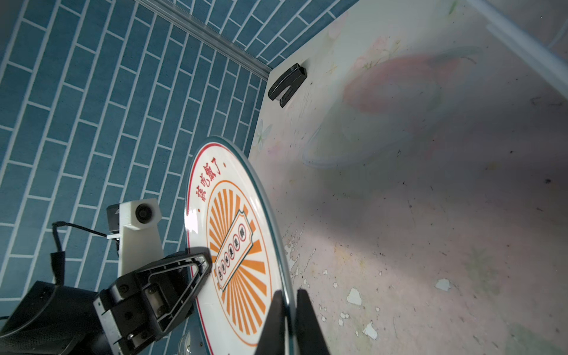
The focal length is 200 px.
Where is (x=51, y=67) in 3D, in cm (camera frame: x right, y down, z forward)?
(-53.9, -25.4, 45.6)

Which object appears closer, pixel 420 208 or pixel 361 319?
pixel 420 208

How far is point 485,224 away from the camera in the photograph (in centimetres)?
16.9

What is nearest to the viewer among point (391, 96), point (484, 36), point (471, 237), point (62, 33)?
point (471, 237)

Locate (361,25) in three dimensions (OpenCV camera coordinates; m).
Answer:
(0.129, -0.266, 0.352)

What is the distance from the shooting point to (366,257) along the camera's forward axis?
0.819ft

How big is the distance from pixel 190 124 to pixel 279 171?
350 millimetres

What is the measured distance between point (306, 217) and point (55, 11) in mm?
708

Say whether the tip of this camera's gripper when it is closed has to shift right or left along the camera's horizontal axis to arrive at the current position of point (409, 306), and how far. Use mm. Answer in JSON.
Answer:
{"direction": "right", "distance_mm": 122}

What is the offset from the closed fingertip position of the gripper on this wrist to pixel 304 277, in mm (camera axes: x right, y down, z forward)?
(27, 90, 236)

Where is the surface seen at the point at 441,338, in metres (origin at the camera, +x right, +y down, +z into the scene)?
(0.135, 0.126, 0.176)

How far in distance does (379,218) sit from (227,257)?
7.21 inches

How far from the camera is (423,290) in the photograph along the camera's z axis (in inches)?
7.68

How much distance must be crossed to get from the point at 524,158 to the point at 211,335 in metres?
0.298

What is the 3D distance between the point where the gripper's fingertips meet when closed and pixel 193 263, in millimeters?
133

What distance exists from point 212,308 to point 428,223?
224 mm

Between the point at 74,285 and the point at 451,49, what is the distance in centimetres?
86.1

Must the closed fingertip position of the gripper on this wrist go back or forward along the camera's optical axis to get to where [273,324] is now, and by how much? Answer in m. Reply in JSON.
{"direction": "back", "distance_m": 0.023}

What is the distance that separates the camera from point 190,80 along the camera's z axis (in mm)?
610

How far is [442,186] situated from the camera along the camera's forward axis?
7.90 inches

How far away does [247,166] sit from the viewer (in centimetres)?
10.5

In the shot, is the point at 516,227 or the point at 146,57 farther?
the point at 146,57

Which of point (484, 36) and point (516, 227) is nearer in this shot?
point (516, 227)

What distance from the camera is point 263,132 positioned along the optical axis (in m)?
0.610

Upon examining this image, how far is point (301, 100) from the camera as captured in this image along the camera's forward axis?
1.528 ft

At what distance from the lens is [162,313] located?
185mm

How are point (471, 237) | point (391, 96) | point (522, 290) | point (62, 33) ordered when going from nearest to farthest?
point (522, 290) < point (471, 237) < point (391, 96) < point (62, 33)
